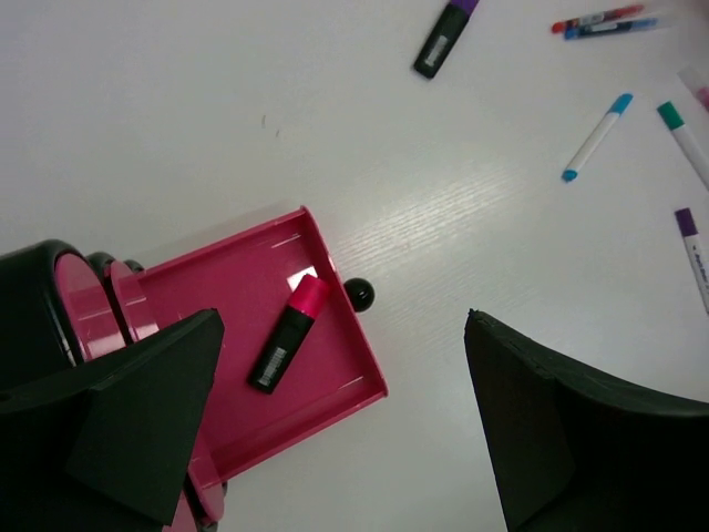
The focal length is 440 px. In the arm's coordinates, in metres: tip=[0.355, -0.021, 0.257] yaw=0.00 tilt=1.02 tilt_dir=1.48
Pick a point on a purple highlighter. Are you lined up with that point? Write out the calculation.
Purple highlighter: pixel (451, 22)
Spot straight below the gripper: (313, 326)
Offset right in the picture ≈ 0.133 m
Offset up in the picture ≈ 0.295 m
Picture right, in the arm's axes = (cos(yaw), sin(yaw)) = (cos(0.00), sin(0.00)) = (1.000, 0.000)
Picture up, in the arm's axes = (-sin(yaw), cos(yaw)) = (0.000, 1.000)
Move = offset right × picture right + offset up × picture up = 0.133 × (1.000, 0.000) + 0.295 × (0.000, 1.000) = (0.133, 0.295) m
New position = tip + move = (0.355, -0.021) + (0.133, 0.295) = (0.488, 0.274) m
Length of the move = √(0.133² + 0.295²) = 0.324 m
Lined up (within 0.02 m)? 0.324 ≥ 0.02, so no
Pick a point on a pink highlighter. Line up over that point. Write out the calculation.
Pink highlighter: pixel (308, 298)
Spot straight below the gripper: (313, 326)
Offset right in the picture ≈ -0.005 m
Offset up in the picture ≈ 0.024 m
Picture right, in the arm's axes = (cos(yaw), sin(yaw)) = (cos(0.00), sin(0.00)) = (1.000, 0.000)
Picture up, in the arm's axes = (-sin(yaw), cos(yaw)) = (0.000, 1.000)
Move = offset right × picture right + offset up × picture up = -0.005 × (1.000, 0.000) + 0.024 × (0.000, 1.000) = (-0.005, 0.024) m
New position = tip + move = (0.355, -0.021) + (-0.005, 0.024) = (0.350, 0.003) m
Length of the move = √((-0.005)² + 0.024²) = 0.025 m
Lined up already (within 0.02 m)? 0.025 ≥ 0.02, so no
